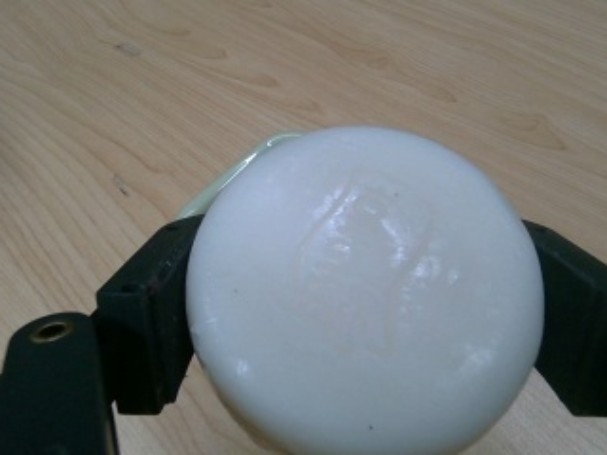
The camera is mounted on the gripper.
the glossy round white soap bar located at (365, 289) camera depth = 6.6 centimetres
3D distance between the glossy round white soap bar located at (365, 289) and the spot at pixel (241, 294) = 2.0 centimetres
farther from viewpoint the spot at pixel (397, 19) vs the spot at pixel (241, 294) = the spot at pixel (397, 19)
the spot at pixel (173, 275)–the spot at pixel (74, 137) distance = 22.2 centimetres
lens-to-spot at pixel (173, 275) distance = 7.5 centimetres
